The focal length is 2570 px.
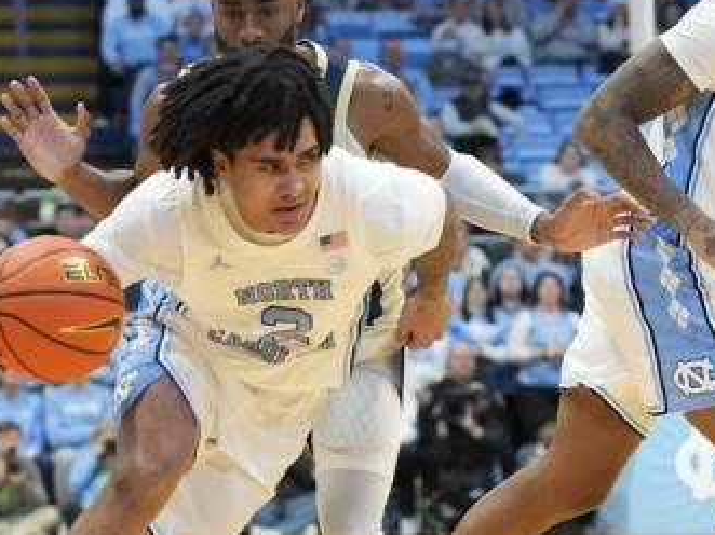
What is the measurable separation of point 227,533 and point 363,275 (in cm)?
73

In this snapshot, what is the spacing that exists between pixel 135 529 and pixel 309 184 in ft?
2.83

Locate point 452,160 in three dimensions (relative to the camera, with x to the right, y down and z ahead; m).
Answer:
(0.25, -0.28, 6.76)

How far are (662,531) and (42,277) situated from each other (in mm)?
11385

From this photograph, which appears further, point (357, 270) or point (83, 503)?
point (83, 503)

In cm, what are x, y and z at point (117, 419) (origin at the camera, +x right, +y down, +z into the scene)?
(-56, 35, 596)

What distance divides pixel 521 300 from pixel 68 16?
8.35 metres

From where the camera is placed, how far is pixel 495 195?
21.8 feet

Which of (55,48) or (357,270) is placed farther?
(55,48)

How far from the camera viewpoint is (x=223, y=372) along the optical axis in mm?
6068

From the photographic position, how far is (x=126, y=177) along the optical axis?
21.8 ft

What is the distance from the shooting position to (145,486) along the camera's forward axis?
563 centimetres

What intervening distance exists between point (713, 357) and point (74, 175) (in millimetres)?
1797

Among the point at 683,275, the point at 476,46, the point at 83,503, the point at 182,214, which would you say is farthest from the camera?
the point at 476,46

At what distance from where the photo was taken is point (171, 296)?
6174 millimetres

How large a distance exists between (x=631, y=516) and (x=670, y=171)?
32.2ft

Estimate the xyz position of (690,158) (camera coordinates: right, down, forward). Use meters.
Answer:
(0.93, -0.30, 7.13)

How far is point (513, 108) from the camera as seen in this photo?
22.1 meters

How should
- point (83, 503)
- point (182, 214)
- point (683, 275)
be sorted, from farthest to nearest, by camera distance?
point (83, 503)
point (683, 275)
point (182, 214)

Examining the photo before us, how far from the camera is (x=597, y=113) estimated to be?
22.7 feet

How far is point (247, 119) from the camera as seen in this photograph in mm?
5684

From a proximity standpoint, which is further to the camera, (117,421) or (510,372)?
(510,372)

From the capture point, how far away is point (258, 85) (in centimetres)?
570
